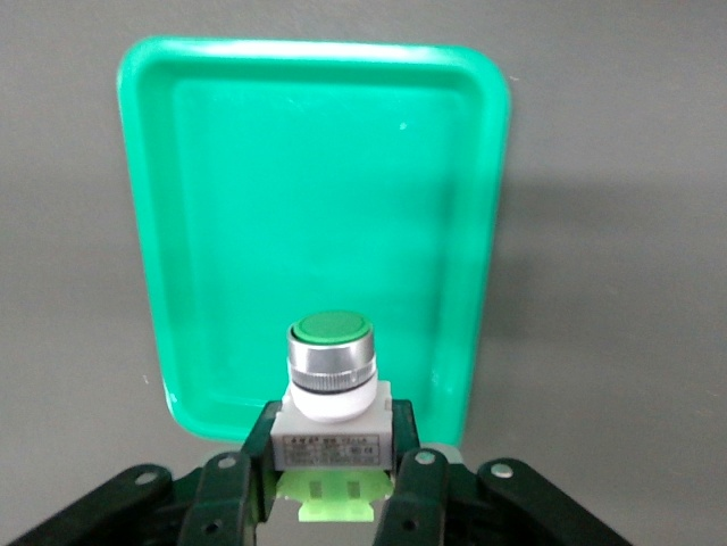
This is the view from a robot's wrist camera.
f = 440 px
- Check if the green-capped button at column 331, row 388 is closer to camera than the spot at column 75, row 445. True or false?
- true
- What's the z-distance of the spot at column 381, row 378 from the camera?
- 0.389 meters
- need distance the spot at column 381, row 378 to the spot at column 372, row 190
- 0.165 meters
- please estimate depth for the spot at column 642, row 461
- 0.391 meters
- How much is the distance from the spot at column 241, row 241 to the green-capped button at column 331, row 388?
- 0.252 meters
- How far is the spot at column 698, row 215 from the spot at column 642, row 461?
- 0.224 meters
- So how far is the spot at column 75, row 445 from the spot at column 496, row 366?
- 0.446 meters
